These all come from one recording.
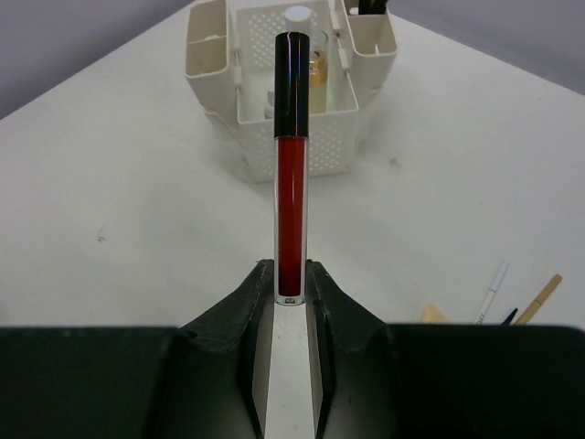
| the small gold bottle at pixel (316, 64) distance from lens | 387 mm. |
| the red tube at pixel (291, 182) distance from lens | 136 mm. |
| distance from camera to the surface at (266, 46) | 491 mm. |
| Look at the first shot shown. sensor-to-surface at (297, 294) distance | 140 mm. |
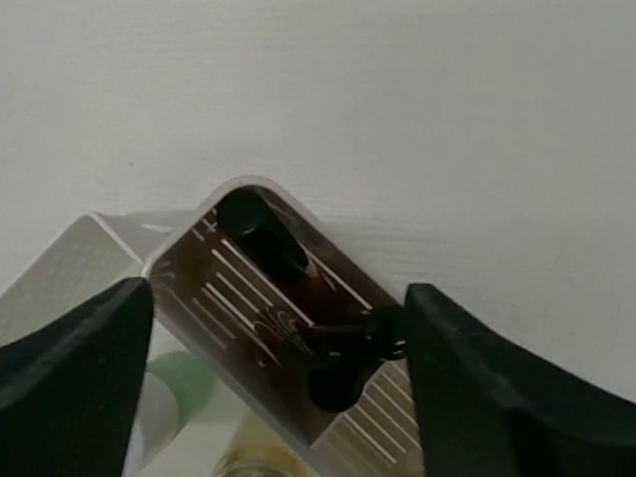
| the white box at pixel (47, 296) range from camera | 228 mm. |
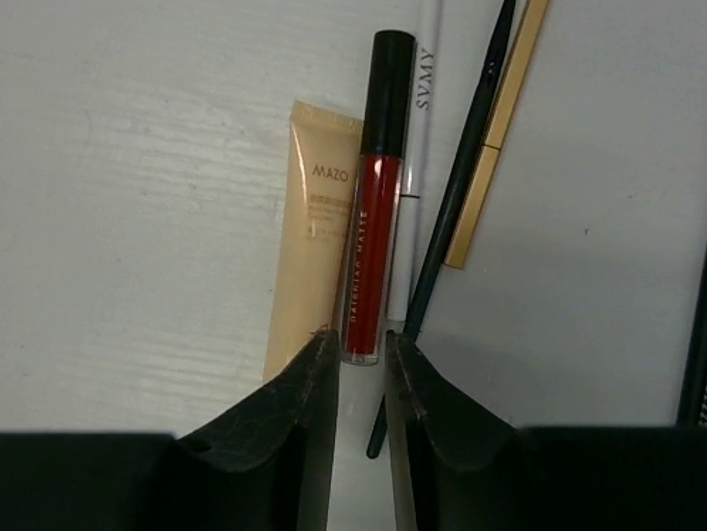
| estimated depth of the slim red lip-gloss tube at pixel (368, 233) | 175 mm. |
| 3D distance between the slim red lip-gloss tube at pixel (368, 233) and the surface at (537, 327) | 63 mm. |
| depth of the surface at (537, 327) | 181 mm. |
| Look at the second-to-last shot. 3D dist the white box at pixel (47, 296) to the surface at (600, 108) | 256 mm. |
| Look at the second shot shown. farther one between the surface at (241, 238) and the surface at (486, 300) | The surface at (486, 300). |
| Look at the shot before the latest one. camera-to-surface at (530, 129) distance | 314 mm. |
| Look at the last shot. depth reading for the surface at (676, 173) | 176 mm. |
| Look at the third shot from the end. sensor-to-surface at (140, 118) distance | 503 mm. |
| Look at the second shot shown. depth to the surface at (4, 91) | 316 mm. |
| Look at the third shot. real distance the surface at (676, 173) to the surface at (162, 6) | 175 mm. |
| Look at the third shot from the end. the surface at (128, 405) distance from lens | 30 mm. |
